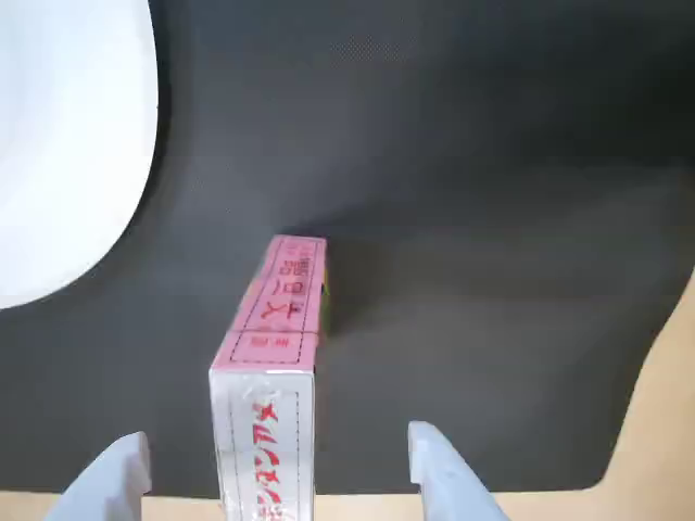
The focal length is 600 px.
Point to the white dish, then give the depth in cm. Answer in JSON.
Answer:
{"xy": [65, 142], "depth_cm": 17.1}

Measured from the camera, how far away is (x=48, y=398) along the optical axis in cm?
22.8

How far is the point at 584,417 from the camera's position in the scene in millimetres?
238

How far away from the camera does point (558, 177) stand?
0.624ft

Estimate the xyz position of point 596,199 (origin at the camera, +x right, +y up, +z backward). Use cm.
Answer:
(7.1, 2.0, -19.3)

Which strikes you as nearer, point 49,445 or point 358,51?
point 358,51

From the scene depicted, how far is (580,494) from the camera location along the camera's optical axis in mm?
261

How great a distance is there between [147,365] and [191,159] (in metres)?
0.09

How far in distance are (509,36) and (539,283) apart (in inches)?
3.47

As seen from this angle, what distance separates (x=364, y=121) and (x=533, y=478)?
0.18 m

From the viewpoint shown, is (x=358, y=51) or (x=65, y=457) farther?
(x=65, y=457)

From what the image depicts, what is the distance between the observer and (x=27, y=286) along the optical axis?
19.2cm

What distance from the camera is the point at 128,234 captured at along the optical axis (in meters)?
0.19

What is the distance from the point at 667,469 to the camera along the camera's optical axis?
0.26 meters

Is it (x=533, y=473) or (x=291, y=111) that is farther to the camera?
(x=533, y=473)

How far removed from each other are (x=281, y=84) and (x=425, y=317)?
9.5 cm

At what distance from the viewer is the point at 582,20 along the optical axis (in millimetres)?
166

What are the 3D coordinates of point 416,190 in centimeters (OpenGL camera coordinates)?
(0.8, 2.1, -19.1)
